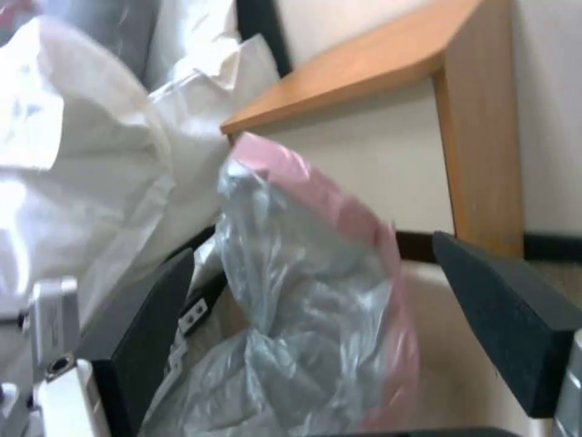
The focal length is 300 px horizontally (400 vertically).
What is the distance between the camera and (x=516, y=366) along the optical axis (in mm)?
80

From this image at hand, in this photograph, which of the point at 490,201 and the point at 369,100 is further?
the point at 490,201

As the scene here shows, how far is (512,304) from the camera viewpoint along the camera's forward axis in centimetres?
8.0

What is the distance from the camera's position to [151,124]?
0.421 metres

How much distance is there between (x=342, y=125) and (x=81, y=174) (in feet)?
1.174

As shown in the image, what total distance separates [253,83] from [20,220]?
1.541 feet

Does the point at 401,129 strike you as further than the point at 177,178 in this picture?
No

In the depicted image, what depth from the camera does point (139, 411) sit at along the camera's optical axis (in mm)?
80

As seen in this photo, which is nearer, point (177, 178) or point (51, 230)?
point (51, 230)

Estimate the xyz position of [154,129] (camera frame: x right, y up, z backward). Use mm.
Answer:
(-201, 93, -427)

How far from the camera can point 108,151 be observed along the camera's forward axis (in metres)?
0.408

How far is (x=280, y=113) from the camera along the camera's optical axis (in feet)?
1.356

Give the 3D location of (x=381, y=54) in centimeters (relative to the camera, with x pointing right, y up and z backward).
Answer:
(11.2, 15.4, -37.8)

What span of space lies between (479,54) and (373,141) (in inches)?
5.86

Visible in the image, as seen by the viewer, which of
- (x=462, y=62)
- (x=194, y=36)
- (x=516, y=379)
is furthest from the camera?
(x=194, y=36)

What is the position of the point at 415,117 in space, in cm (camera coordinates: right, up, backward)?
(12.9, 7.7, -31.3)

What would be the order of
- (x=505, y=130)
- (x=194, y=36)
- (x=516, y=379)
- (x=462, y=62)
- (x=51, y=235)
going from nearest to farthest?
(x=516, y=379) → (x=462, y=62) → (x=51, y=235) → (x=505, y=130) → (x=194, y=36)

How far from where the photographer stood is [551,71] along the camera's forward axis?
1.573 ft

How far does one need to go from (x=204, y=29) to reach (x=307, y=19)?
0.790 feet

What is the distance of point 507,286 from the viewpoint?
82 mm

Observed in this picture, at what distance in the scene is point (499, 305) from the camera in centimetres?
8.5

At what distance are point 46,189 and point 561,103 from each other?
78.8cm

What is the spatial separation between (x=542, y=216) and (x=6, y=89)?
86.1 centimetres
